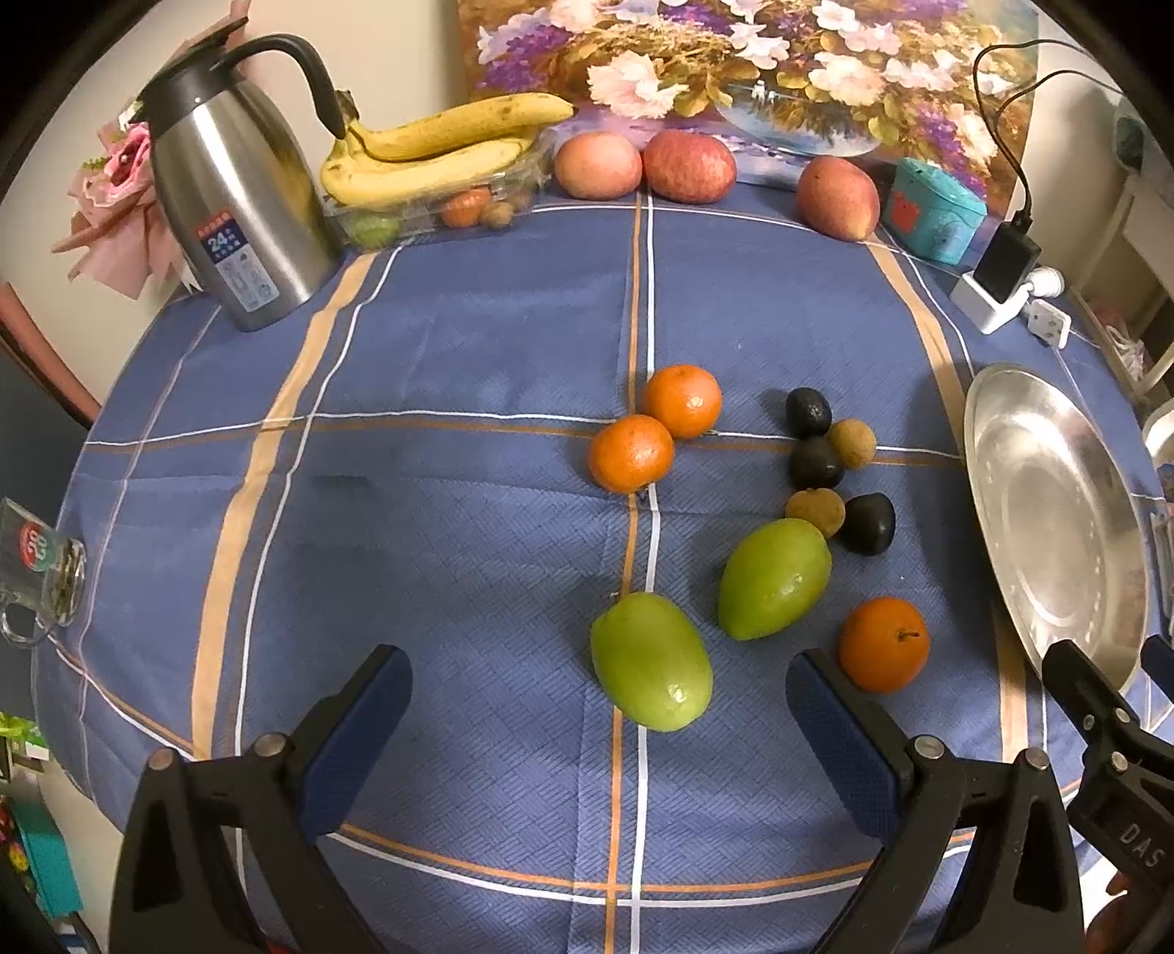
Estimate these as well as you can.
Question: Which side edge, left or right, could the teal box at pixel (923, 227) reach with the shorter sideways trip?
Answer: right

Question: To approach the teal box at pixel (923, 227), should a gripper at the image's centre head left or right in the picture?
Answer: right

